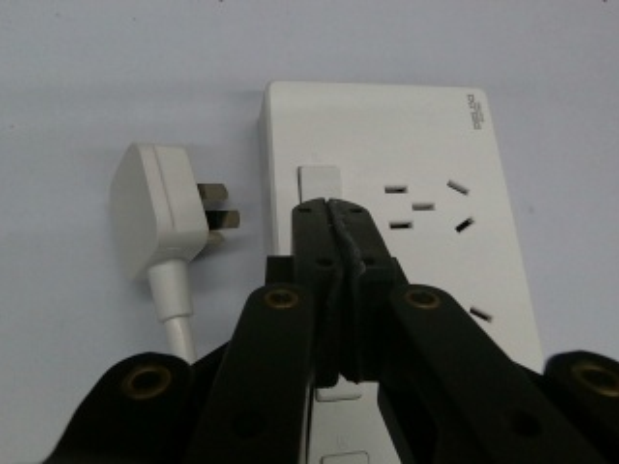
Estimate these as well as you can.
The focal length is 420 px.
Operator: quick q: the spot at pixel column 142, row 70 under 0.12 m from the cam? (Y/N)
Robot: N
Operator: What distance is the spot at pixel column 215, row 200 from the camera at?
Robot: 0.157 m, roughly.
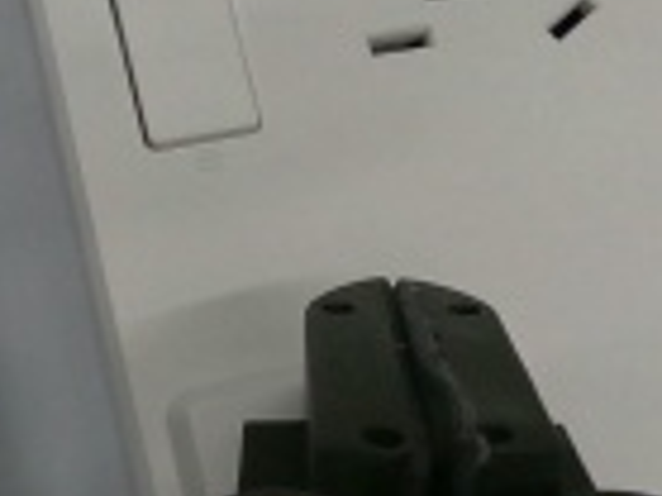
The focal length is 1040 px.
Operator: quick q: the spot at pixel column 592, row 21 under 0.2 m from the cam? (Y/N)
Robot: Y
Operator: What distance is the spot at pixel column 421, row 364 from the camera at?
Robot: 0.091 m, roughly.
